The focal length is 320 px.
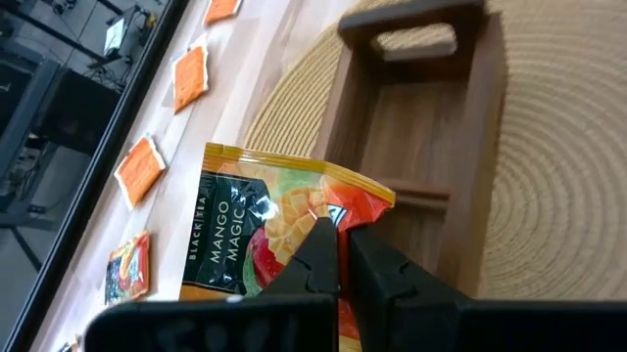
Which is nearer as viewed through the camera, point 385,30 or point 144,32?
point 385,30

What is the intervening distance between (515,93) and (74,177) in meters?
3.36

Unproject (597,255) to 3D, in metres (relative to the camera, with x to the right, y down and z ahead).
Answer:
(0.117, 0.032, 0.130)

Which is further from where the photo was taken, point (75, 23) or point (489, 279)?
point (75, 23)

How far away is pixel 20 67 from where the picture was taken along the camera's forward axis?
2153 millimetres

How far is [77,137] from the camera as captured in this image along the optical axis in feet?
7.20

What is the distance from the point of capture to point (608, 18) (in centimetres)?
15.5

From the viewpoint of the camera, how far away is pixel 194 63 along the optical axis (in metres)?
0.36

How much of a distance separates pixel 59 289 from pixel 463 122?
487 mm

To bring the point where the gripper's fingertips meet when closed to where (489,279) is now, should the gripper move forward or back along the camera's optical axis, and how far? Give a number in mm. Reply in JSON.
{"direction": "forward", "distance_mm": 39}

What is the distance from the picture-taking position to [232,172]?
12.0 cm

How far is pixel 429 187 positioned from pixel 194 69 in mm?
314

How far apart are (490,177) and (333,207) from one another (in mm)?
89

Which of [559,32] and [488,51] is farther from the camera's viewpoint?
[559,32]

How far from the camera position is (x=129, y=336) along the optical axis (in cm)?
3.6

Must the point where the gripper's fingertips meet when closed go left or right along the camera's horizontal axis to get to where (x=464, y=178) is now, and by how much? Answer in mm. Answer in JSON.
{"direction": "right", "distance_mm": 47}

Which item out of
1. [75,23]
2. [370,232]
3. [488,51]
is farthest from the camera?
[75,23]

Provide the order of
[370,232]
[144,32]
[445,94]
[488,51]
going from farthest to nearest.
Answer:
[144,32]
[445,94]
[488,51]
[370,232]

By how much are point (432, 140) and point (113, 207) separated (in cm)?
37.3

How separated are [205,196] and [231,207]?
0.01m

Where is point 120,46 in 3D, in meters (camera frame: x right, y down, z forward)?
(-1.703, -1.157, 2.739)

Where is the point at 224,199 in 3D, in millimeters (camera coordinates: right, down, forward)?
(-34, 8, 118)

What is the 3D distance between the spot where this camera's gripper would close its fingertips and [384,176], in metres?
0.08

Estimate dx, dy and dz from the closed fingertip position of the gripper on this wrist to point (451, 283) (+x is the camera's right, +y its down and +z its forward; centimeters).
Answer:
(3.9, 1.9, 0.5)

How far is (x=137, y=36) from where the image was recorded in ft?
9.25

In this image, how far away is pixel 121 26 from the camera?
9.123 ft

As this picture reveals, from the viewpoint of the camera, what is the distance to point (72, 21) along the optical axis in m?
3.45
